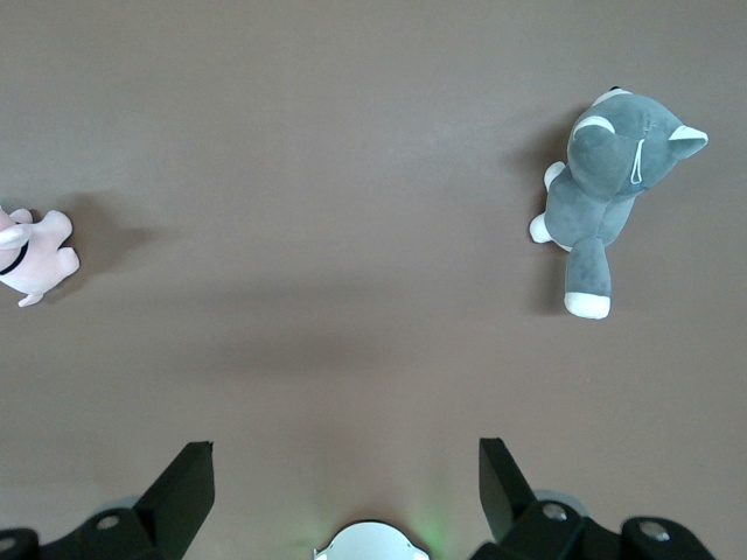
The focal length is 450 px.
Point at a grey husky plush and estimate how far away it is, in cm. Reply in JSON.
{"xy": [626, 142], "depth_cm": 47.1}
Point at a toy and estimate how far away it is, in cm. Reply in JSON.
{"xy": [35, 265], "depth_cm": 61.3}
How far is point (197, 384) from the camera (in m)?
0.705
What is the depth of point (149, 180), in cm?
64.9
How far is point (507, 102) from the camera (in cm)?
61.0
